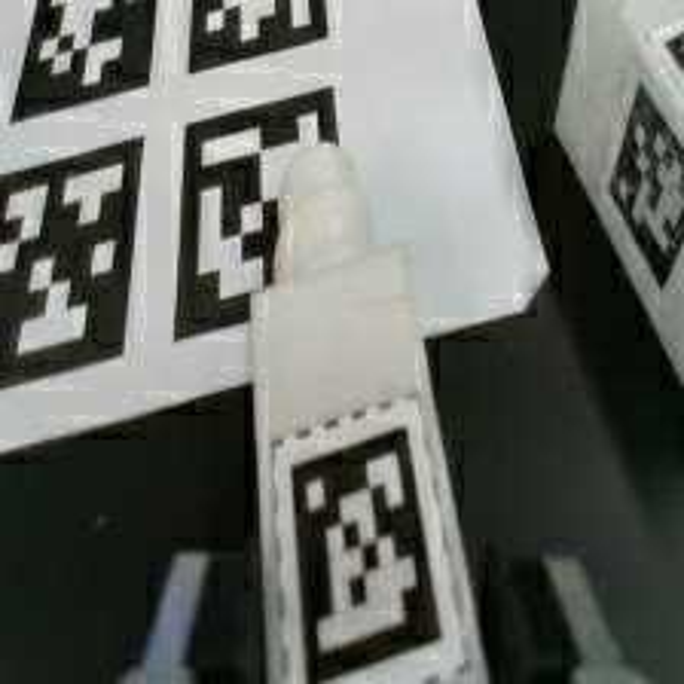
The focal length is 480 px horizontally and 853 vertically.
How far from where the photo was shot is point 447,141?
5.62 inches

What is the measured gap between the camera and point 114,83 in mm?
165

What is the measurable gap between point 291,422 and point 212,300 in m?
0.057

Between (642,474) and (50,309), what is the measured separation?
15.1 centimetres

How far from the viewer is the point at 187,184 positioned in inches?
5.75

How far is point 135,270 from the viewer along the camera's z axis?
0.137 m

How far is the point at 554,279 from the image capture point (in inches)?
4.86

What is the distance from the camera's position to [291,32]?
0.545 ft

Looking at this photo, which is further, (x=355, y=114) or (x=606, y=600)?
(x=355, y=114)

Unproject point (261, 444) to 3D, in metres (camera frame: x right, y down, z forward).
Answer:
(-0.015, 0.010, 0.082)

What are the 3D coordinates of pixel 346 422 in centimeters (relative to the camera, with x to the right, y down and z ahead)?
(0.0, 0.8, 8.1)

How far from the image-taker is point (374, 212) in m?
0.136

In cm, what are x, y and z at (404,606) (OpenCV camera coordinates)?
(0.8, 2.2, 7.1)

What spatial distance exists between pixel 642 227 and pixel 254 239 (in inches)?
3.88

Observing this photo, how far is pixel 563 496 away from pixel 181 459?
0.285 ft

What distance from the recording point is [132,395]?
0.403 feet

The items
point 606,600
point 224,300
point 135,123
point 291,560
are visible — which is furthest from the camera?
point 135,123

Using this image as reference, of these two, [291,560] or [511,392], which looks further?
[511,392]

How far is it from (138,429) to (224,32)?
0.291ft

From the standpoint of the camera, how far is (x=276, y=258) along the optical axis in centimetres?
11.0

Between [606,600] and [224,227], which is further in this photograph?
[224,227]

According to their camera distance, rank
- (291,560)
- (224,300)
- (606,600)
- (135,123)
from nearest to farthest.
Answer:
(291,560) < (606,600) < (224,300) < (135,123)
